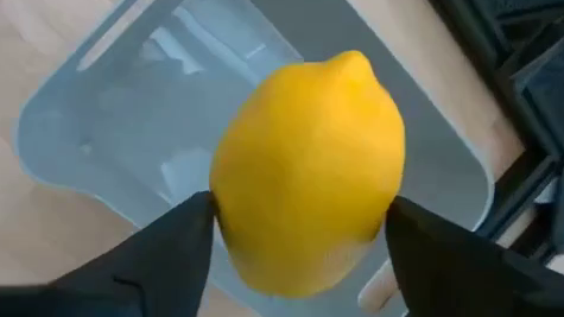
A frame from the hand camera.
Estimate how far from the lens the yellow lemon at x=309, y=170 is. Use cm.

Approximately 8.9 cm.

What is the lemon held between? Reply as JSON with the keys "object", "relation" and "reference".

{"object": "lemon", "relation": "between", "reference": "dark gripper fingers"}

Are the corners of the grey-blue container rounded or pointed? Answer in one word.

Rounded

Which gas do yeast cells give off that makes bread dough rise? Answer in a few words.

Carbon dioxide

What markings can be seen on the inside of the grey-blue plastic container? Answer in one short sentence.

There are pale, shiny reflections of light on it.

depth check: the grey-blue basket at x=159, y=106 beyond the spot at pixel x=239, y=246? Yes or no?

yes

